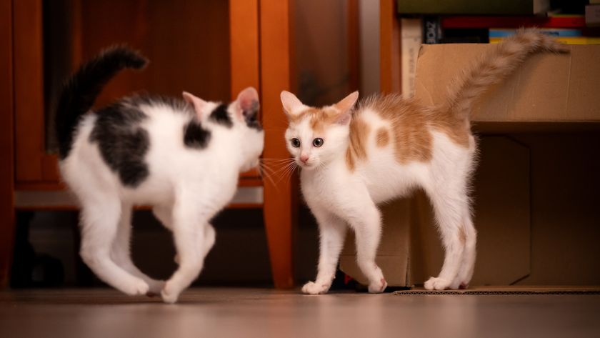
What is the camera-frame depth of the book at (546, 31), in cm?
188.0
